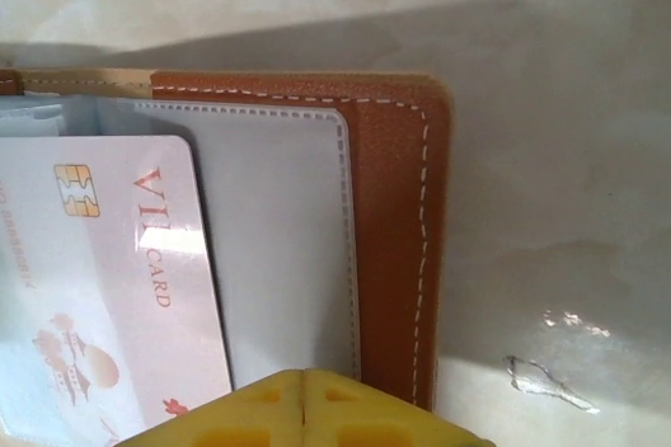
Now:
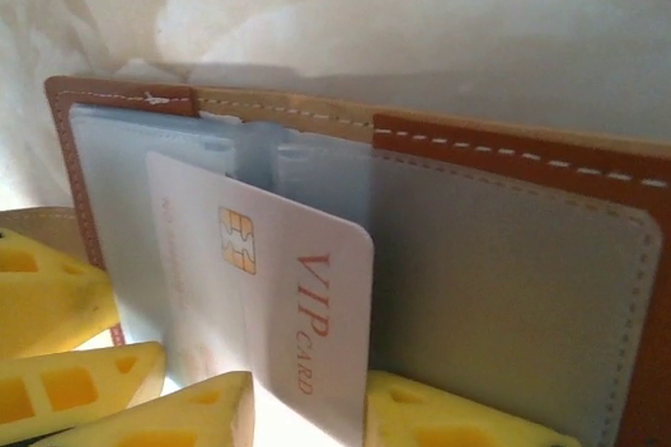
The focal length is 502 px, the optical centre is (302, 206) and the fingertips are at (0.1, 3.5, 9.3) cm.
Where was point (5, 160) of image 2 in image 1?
out of view
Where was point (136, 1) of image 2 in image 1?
out of view
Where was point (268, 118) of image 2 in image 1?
[82, 91]
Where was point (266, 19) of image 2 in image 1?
[73, 10]
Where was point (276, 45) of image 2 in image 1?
[84, 30]
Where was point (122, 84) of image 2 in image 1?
out of view
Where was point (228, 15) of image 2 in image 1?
[42, 7]
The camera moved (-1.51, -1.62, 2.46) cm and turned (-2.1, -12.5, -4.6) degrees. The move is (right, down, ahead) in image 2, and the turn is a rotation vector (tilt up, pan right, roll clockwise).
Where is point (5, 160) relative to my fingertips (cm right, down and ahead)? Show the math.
Match in image 1: out of view, so can't triangulate
Estimated depth ≈ 17.9 cm
Right of the camera = (x − centre x) × depth / focal length = (5 − 302) × 17.9 / 502 = -10.6 cm
Down from the camera = (y − centre y) × depth / focal length = (160 − 206) × 17.9 / 502 = -1.6 cm
Offset = (right, down, depth) − fingertips = (-10.6, -1.6, 17.9) − (0.1, 3.5, 9.3) = (-10.7, -5.1, 8.6) cm
If I closed now, would that point be between the fingertips? no
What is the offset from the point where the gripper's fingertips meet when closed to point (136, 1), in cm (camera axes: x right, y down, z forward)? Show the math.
Match in image 1: out of view, so can't triangulate
Estimated depth ≈ 10.7 cm
Right of the camera = (x − centre x) × depth / focal length = (136 − 302) × 10.7 / 502 = -3.5 cm
Down from the camera = (y − centre y) × depth / focal length = (1 − 206) × 10.7 / 502 = -4.4 cm
Offset = (right, down, depth) − fingertips = (-3.5, -4.4, 10.7) − (0.1, 3.5, 9.3) = (-3.6, -7.9, 1.4) cm
If I closed now, would that point be between the fingertips? no
